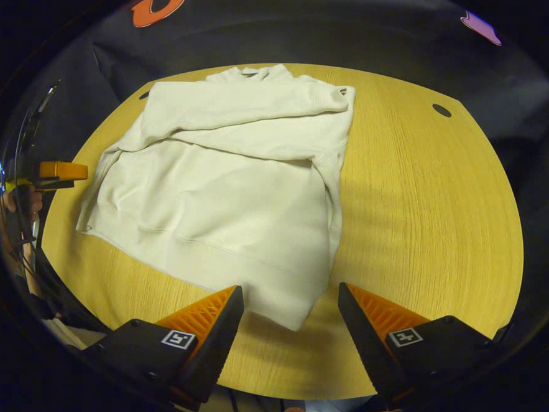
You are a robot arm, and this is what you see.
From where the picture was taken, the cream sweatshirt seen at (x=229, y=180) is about 240 millimetres away.
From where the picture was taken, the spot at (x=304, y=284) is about 168 millimetres away.
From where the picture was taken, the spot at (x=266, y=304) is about 167 millimetres away.
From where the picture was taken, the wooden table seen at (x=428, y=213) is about 196 millimetres away.
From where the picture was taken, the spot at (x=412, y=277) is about 165 millimetres away.
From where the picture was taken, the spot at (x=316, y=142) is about 242 millimetres away.
